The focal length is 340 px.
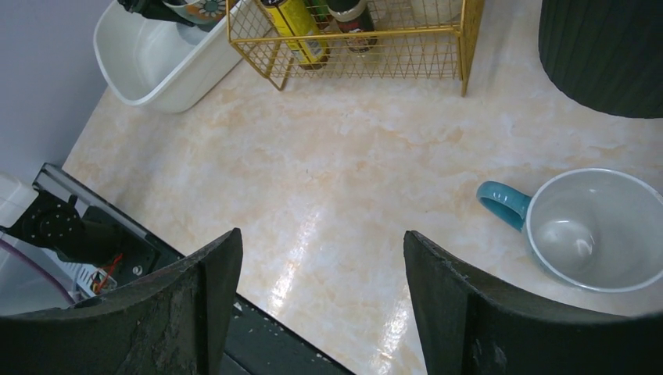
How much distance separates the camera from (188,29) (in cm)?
55.6

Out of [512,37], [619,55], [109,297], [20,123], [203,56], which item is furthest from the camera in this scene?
[20,123]

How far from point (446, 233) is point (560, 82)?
0.19 m

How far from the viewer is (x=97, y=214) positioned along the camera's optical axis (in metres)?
0.56

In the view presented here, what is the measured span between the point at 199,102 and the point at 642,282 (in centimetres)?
57.2

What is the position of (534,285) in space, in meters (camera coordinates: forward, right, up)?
(0.309, 0.187, -0.088)

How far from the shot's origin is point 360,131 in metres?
0.42

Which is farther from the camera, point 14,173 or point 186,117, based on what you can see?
point 14,173

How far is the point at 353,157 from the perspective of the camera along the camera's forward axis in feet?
1.37

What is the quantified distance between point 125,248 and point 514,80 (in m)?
0.57

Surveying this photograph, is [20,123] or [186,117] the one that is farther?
[20,123]

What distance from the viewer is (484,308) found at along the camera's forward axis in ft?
0.24

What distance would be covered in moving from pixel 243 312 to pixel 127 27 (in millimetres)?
568

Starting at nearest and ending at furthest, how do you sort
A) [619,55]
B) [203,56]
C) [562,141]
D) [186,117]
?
[619,55], [562,141], [203,56], [186,117]

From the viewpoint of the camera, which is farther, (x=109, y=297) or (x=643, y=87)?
(x=643, y=87)

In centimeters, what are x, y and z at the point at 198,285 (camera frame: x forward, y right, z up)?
(9.7, -3.8, -2.8)

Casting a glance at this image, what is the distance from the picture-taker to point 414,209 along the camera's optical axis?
0.37 metres

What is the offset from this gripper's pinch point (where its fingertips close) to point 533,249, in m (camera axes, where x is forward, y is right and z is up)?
(0.080, 0.142, -0.020)

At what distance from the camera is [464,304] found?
83 mm

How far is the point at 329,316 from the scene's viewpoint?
0.37 m

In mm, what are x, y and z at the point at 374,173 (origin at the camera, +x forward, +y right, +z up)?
(401, 51, 20)

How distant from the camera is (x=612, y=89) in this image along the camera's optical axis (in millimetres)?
288

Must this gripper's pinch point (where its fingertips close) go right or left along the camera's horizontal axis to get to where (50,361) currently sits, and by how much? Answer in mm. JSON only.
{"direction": "left", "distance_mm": 38}

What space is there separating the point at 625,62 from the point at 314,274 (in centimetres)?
34.3

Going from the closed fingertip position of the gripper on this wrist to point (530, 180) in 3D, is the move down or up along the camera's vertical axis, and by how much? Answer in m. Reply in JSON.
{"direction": "up", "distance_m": 0.030}

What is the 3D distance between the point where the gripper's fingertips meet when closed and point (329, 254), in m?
0.25

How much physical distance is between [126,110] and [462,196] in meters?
0.61
